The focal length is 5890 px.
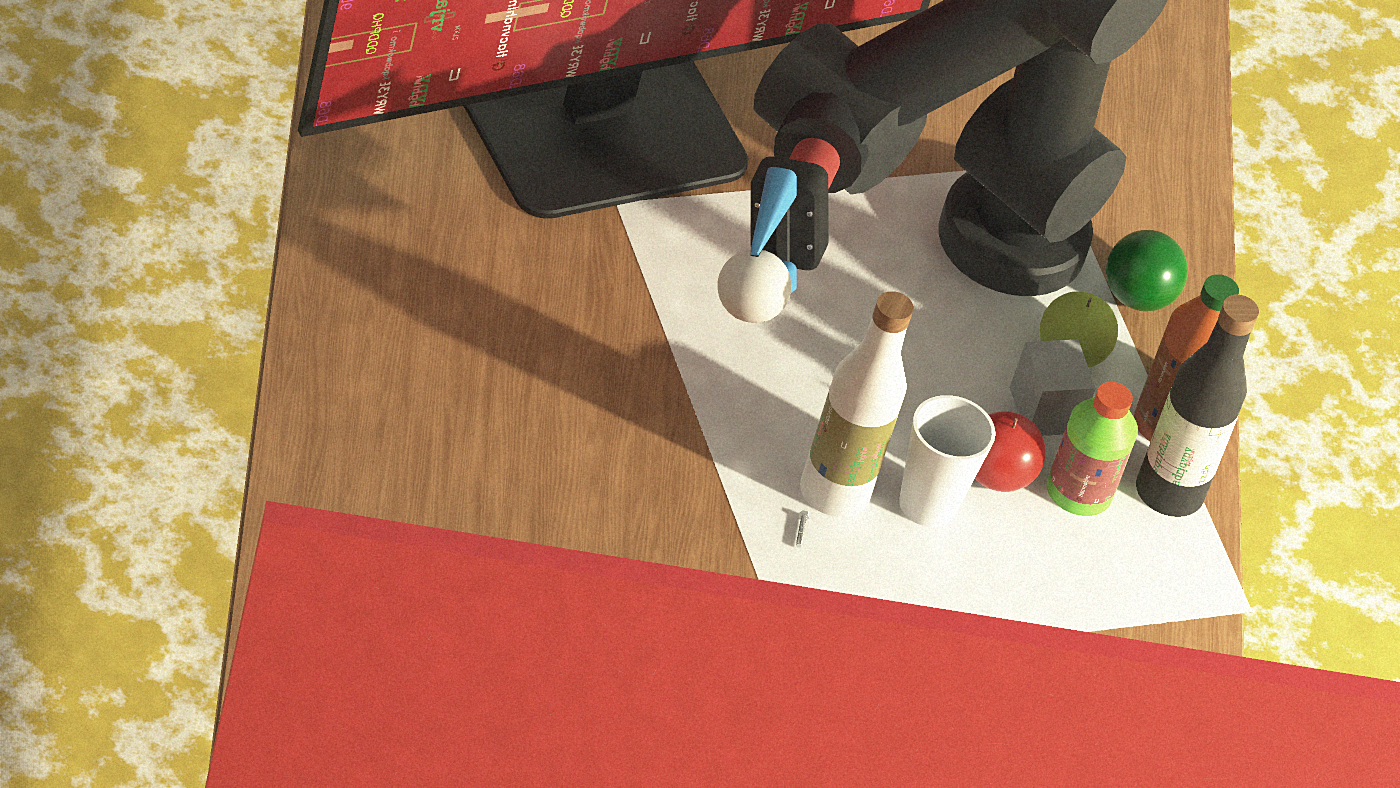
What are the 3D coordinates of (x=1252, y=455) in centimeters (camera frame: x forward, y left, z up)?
(590.1, -55.3, -6.2)

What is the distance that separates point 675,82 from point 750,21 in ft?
0.376

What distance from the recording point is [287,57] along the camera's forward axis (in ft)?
19.708

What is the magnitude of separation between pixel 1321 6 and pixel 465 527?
185.9 centimetres

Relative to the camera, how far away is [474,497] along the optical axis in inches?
189.77

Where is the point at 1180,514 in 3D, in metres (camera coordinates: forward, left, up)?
(4.953, -0.404, -0.101)

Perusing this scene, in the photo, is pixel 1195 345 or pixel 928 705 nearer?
pixel 928 705

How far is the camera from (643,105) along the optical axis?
5.140 metres

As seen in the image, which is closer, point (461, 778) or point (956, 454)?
point (461, 778)

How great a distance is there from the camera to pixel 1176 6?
17.617 feet

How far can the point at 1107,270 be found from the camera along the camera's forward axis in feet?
16.674

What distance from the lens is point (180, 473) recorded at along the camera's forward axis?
561.6 centimetres

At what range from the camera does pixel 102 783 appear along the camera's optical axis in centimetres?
535.6

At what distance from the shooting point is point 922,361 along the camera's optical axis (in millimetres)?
5016

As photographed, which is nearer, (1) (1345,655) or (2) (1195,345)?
(2) (1195,345)

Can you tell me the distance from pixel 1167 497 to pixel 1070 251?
0.876 feet

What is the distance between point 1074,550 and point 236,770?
0.877 m
